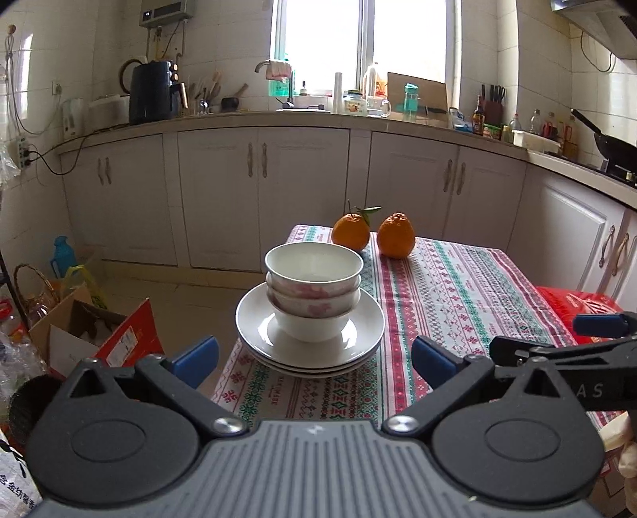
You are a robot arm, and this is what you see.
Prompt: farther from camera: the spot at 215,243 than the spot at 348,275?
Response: yes

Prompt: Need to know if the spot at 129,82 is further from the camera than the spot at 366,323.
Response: yes

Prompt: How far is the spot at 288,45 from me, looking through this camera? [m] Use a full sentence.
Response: The camera is separated from the spot at 288,45 by 1.38m.

